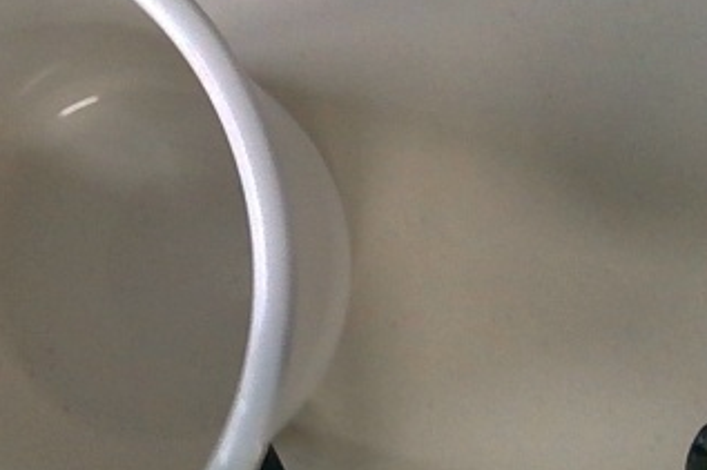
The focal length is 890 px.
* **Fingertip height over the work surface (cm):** 8.2
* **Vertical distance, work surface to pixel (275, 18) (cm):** 0.0
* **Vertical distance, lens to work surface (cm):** 18.2
